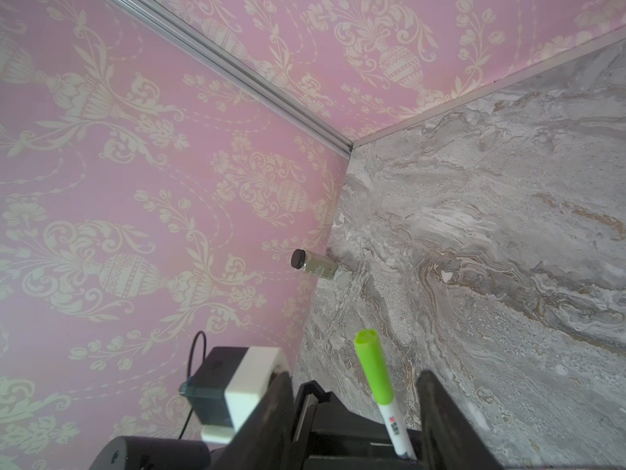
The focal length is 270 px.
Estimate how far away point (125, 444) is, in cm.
17.5
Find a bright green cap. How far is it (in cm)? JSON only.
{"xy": [368, 348], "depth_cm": 12.3}
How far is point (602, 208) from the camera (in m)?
0.310
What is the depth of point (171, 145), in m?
0.578
